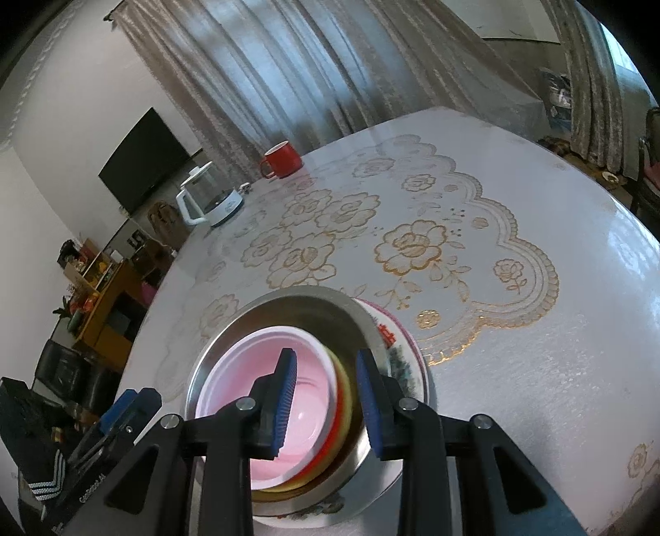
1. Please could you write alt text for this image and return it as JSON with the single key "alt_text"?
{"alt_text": "Black gripper jaws in front of a pink bowl nested in other bowls on a floral table, with a red mug and a kettle further back."}
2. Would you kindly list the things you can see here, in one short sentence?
There are nested bowls, a plate, a red mug, a glass and white kettle, a patterned table, curtains, a wall-mounted screen, a wooden desk and a black gripper.
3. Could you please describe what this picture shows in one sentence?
A robot's gripper reaches toward a stack of nested bowls on a plate, on a table with a gold floral pattern in a curtained room.
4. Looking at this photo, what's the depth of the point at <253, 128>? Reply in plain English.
Close to 5ft.
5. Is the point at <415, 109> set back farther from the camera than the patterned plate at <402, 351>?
yes
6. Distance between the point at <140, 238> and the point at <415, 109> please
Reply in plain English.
Estimated: 9ft.
